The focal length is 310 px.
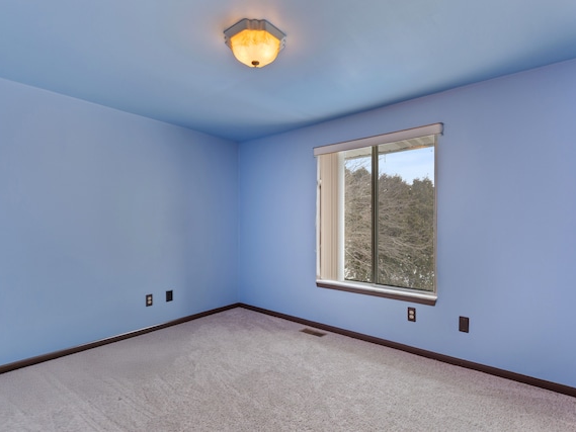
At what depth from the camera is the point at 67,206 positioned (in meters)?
2.65

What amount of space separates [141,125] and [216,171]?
1036 millimetres

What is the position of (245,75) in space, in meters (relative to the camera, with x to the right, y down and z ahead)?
(-0.31, -1.01, 2.23)

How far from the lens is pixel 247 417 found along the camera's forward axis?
1811mm

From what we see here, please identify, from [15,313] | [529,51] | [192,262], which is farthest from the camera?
[192,262]

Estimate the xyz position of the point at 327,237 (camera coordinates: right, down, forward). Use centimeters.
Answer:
(45, 24, 356)

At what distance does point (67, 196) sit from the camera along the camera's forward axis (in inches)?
104

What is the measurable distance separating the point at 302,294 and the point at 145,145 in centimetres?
234

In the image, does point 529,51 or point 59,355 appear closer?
point 529,51

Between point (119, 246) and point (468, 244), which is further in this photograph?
point (119, 246)

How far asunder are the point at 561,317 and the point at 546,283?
23cm

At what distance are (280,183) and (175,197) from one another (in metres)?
1.23

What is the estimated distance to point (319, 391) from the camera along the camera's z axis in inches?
82.5

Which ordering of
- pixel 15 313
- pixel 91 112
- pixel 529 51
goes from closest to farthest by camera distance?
pixel 529 51 → pixel 15 313 → pixel 91 112

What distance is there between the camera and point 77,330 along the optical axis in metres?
2.69

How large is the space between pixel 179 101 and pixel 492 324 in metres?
3.11

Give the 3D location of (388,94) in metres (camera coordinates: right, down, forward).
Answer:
(0.84, -1.02, 2.63)

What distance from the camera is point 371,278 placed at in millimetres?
3311

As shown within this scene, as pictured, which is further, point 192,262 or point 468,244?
point 192,262

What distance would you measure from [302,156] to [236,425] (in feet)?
8.68

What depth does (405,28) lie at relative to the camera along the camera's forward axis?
173 centimetres

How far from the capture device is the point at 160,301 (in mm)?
3330

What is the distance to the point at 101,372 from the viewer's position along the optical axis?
7.61 feet
